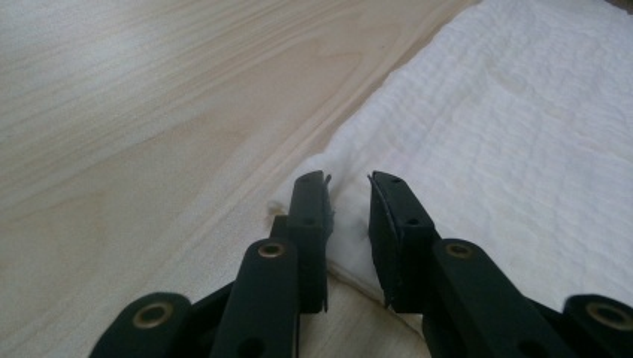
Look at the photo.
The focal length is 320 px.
the cloth at (523, 142) vs pixel (324, 51) nearer ... The cloth at (523, 142).
pixel (433, 248) vs pixel (106, 220) nearer ... Pixel (433, 248).
pixel (217, 270) vs pixel (281, 136) nearer ... Pixel (217, 270).
